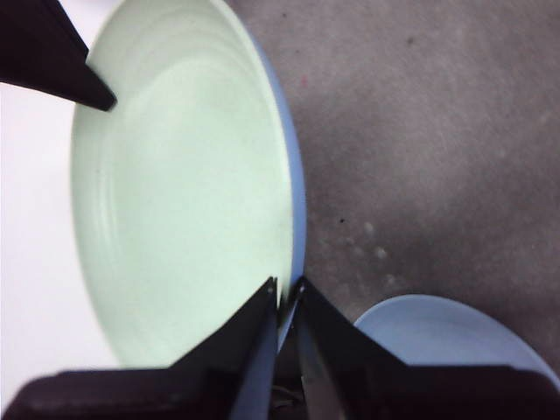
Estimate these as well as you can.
What's the distance to the point at column 16, row 275 from the camera position (mm)? Just the number.
637
What is the distance between the camera and the point at column 118, row 218 (mm)? Just the number.
226
Estimate how far from the lens the point at column 187, row 132 is. Report lengths in mm. Just the number.
189
I'd like the distance from the camera to the point at column 346, row 234. Report lengths in mm. Just the number.
376
How far off is the point at column 151, row 87 from whoever took this picture (mm)? Just the number.
201
i need the depth for the point at column 121, row 100
Report lengths in mm. Just the number.
216
